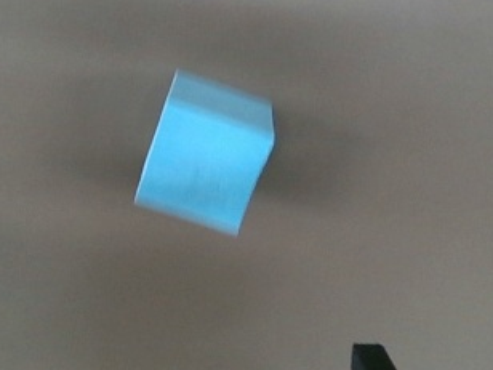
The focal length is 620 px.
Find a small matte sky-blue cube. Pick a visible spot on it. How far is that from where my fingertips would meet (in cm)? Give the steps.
Where the fingertips would meet: pixel (170, 355), depth ≈ 16.4 cm
Small matte sky-blue cube: pixel (213, 138), depth ≈ 33.1 cm
Ahead = object depth - fingertip depth = 33.1 - 16.4 = 16.7 cm
Right of the fingertips ≈ 1.2 cm
Down from the fingertips ≈ -5.3 cm
Straight-line distance = sqrt(ahead^2 + right^2 + down^2) = sqrt(16.7^2 + 1.2^2 + (-5.3)^2) = 17.6 cm
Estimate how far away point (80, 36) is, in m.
0.371
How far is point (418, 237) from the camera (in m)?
0.412
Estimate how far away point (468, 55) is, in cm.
36.8
